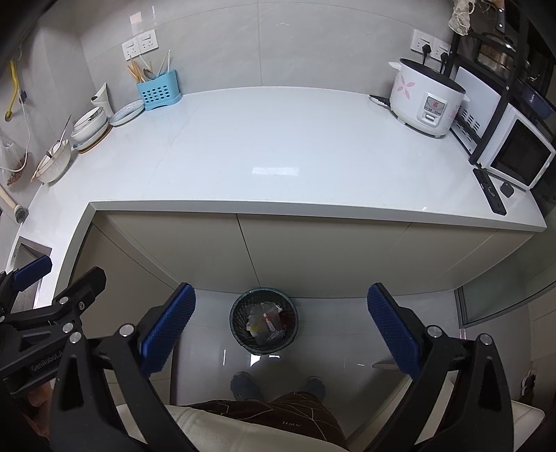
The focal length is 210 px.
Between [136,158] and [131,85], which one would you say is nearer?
[136,158]

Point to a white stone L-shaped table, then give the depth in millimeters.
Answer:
[278, 150], 447 millimeters

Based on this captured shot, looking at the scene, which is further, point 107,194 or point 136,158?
point 136,158

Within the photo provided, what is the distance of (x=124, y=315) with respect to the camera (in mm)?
548

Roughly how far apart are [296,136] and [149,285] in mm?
766

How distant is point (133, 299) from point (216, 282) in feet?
1.239

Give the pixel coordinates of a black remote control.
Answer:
(491, 193)

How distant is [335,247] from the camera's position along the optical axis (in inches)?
21.17

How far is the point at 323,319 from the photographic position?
3.356ft

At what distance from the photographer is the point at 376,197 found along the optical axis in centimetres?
37.7

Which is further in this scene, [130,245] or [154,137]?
[130,245]

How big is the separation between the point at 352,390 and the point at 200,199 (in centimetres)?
110.4

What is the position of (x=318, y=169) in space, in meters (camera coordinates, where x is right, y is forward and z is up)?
(0.070, 0.414, 0.113)

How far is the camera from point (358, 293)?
923 millimetres

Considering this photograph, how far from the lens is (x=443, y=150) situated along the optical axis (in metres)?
0.487

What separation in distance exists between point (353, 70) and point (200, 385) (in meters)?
1.551

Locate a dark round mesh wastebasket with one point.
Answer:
[263,320]

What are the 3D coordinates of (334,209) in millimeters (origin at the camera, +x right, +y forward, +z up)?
(91, 376, 31)

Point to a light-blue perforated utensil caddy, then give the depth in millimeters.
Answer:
[158,91], 576 millimeters

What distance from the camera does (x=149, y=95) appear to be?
0.578 meters

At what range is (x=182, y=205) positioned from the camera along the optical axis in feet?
1.270
